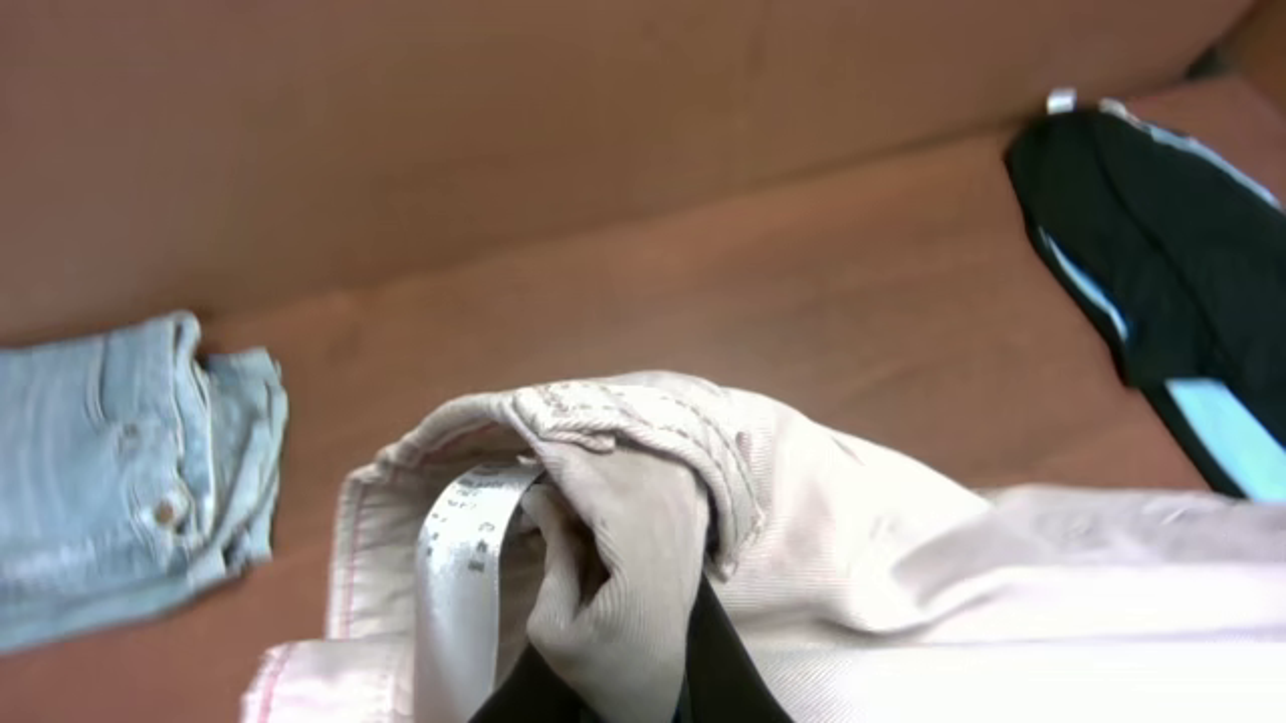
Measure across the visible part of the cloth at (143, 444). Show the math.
True size ≈ 24.3 cm
Edge pixels: (143, 324), (143, 615)
Size in pixels = 615 − 324 = 291 px
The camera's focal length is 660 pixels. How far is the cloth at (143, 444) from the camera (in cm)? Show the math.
Distance from the camera = focal length × true size / size in pixels = 660 × 24.3 / 291 = 55.1 cm
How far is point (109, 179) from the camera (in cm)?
46.4
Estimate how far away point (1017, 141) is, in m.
0.751
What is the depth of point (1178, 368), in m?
0.604
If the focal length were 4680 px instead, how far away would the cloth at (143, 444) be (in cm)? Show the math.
Distance from the camera = focal length × true size / size in pixels = 4680 × 24.3 / 291 = 390.8 cm
